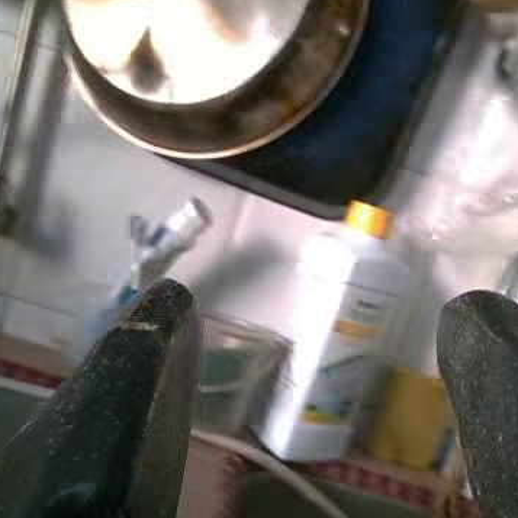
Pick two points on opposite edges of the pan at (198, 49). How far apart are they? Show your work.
Actual size ≈ 24.0 cm
Endpoints: (71, 49), (354, 49)
Size in pixels = 354 - 71 = 283 px
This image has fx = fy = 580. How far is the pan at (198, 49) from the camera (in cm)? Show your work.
Distance from the camera = focal length × actual size / size in pixels = 580 × 24.0 / 283 = 49.2 cm
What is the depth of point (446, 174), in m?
0.575
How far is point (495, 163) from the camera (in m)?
0.572
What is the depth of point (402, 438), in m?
0.573
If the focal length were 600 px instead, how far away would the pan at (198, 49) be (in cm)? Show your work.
Distance from the camera = focal length × actual size / size in pixels = 600 × 24.0 / 283 = 50.9 cm
